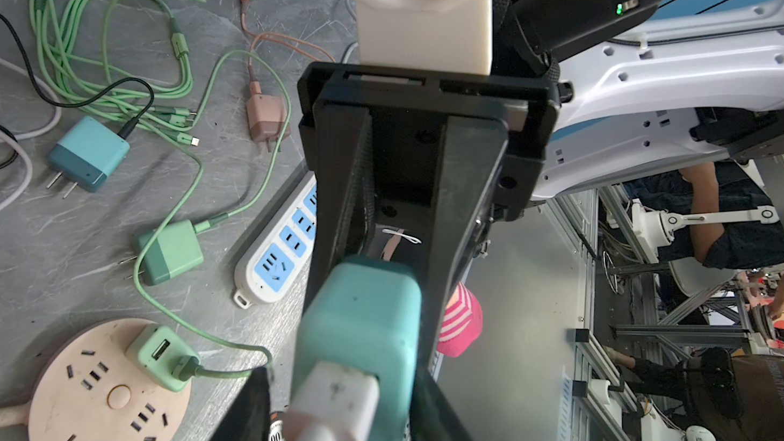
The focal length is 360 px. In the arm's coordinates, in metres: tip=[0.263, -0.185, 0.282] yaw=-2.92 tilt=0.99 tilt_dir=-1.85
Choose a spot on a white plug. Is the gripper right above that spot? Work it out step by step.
White plug: at (329, 419)
Going straight down, the gripper lands at: (336, 388)
Offset right in the picture ≈ -0.019 m
Offset up in the picture ≈ 0.000 m
Picture right, in the arm's axes = (cos(yaw), sin(yaw)) = (cos(-2.92), sin(-2.92)) = (-0.976, -0.220)
Picture up, in the arm's axes = (-sin(yaw), cos(yaw)) = (0.220, -0.976)
Move = offset right · picture right + offset up · picture up = -0.019 · (-0.976, -0.220) + 0.000 · (0.220, -0.976) = (0.019, 0.004) m
New position = tip + move = (0.263, -0.185) + (0.019, 0.004) = (0.282, -0.181) m
Length of the move = √(0.019² + 0.004²) = 0.019 m
Lined up (within 0.02 m)? 0.019 < 0.02, so yes
